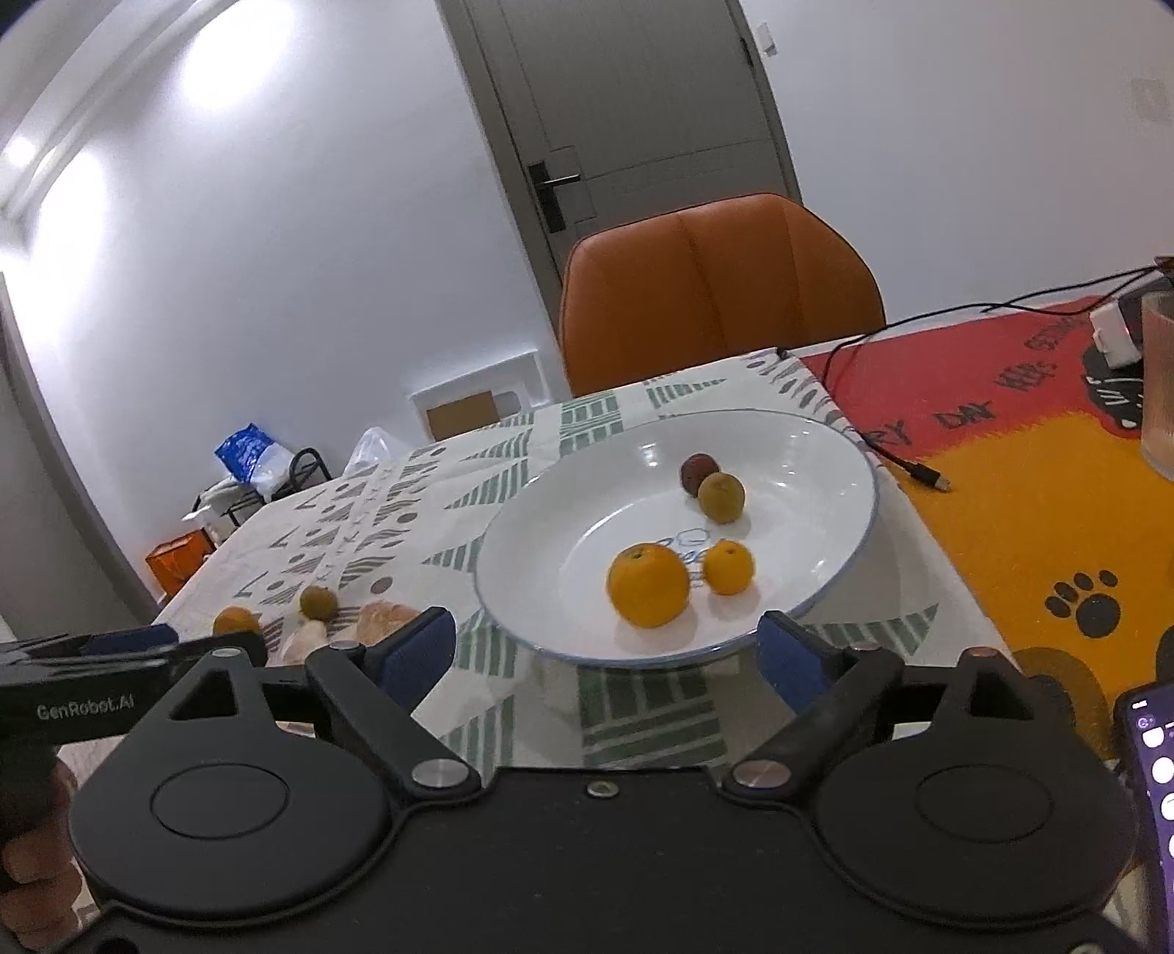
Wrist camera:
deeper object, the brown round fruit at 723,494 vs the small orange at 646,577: the brown round fruit
